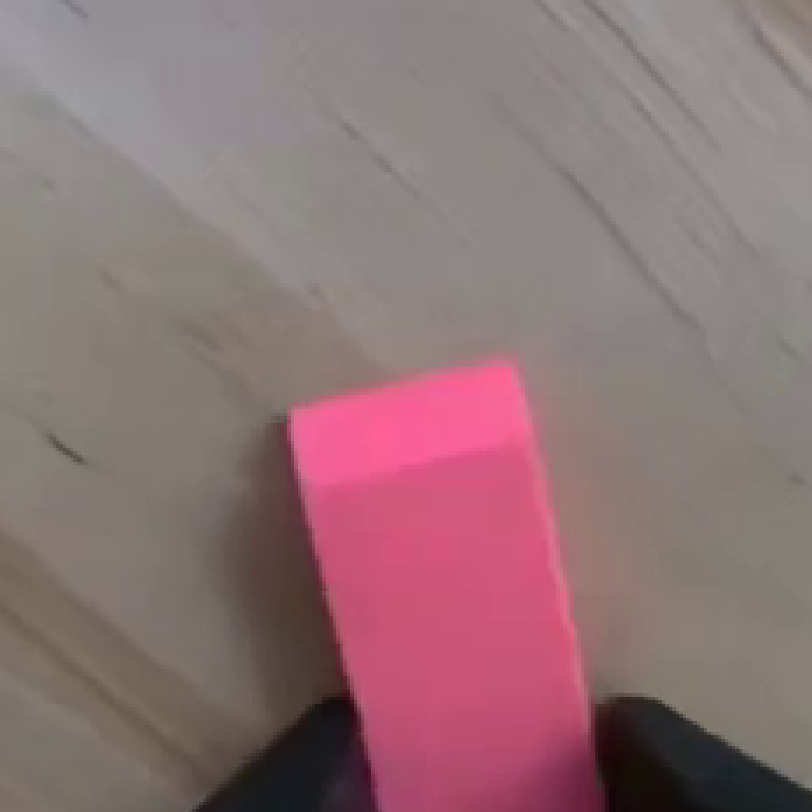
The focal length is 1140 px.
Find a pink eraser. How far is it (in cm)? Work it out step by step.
Position in the image: (414, 449)
Edges: (347, 674), (572, 621)
Size in pixels = √((572 − 347)² + (674 − 621)²) = 231 px
Actual size ≈ 1.9 cm
Depth = focal length × actual size ÷ size in pixels = 1140 × 1.9 ÷ 231 = 9.4 cm
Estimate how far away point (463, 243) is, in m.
0.09
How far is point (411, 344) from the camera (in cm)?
9.4
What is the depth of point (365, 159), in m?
0.09
